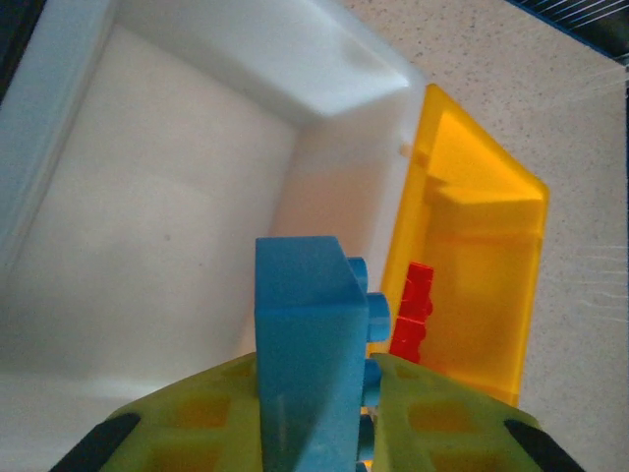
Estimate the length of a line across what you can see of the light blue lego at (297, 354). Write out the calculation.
Physical span ≈ 1.8 cm
Endpoints: (257, 354), (364, 354)
Span in the image = 364 − 257 = 107 px
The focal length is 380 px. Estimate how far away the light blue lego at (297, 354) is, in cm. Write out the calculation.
Distance from the camera = focal length × physical span / span in the image = 380 × 1.8 / 107 = 6.4 cm
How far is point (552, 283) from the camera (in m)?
0.399
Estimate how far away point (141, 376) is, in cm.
16.6
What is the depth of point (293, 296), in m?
0.066
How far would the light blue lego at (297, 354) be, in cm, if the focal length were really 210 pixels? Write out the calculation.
Distance from the camera = focal length × physical span / span in the image = 210 × 1.8 / 107 = 3.5 cm
